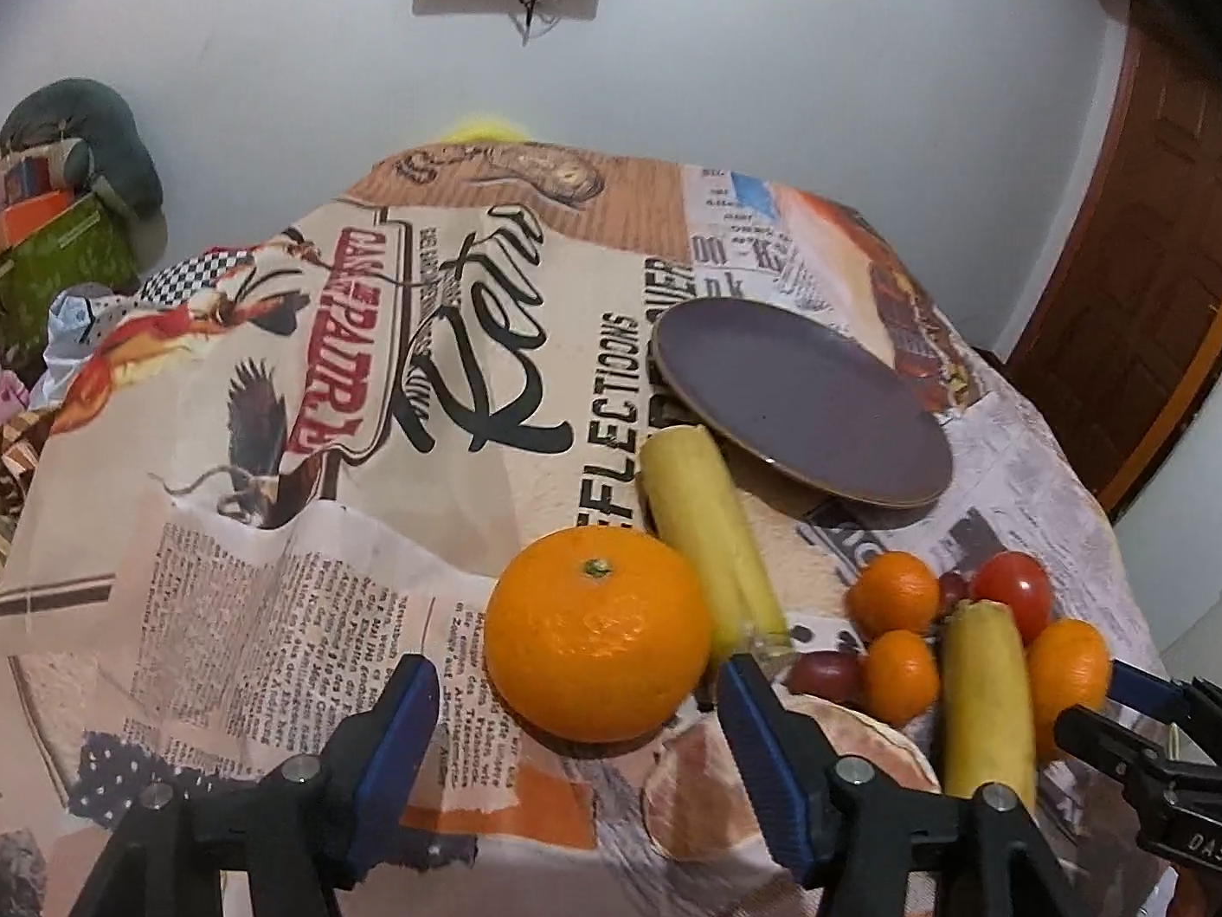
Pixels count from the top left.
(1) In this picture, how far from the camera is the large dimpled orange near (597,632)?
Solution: about 13.4 centimeters
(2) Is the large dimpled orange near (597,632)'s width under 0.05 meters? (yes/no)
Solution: no
